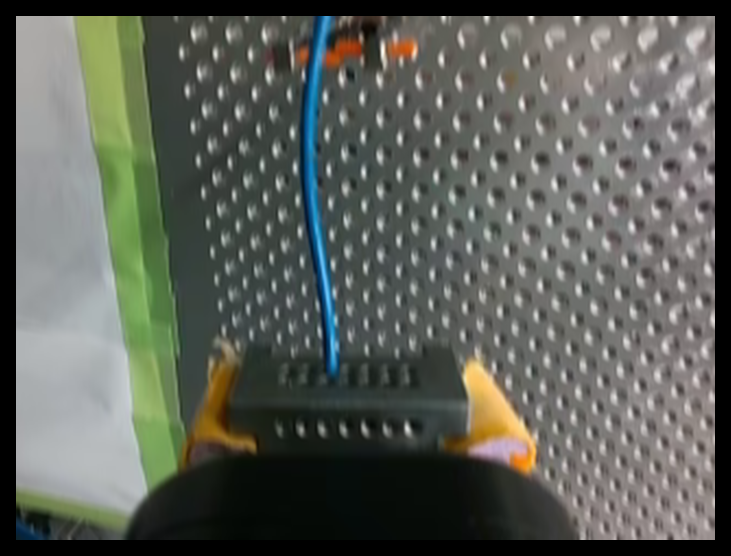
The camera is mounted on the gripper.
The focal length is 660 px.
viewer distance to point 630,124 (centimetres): 32.5
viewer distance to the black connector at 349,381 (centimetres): 11.2
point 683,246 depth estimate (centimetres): 34.3
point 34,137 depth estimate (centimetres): 41.0
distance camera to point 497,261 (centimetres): 37.3
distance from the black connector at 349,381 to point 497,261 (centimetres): 27.3
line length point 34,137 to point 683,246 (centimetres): 38.2
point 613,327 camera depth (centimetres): 37.5
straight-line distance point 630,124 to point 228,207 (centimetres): 22.3
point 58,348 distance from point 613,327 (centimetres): 39.4
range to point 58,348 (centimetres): 49.5
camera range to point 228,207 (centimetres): 39.4
